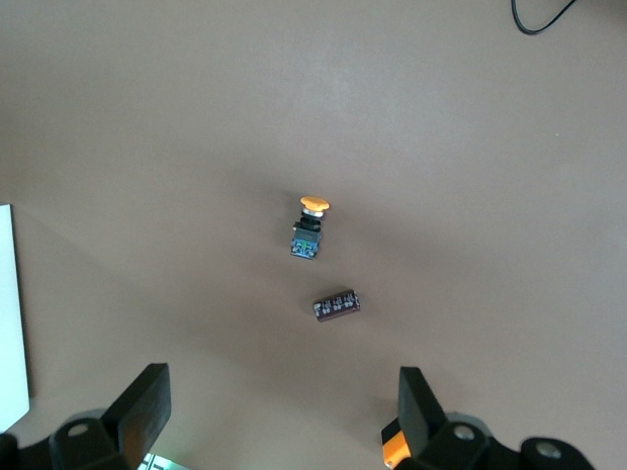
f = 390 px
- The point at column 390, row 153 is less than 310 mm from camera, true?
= No
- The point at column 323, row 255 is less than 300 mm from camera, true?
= No
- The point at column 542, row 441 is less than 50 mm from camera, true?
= No
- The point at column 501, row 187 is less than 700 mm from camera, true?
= Yes
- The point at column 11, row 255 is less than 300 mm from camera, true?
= No
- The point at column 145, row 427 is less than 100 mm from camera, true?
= No
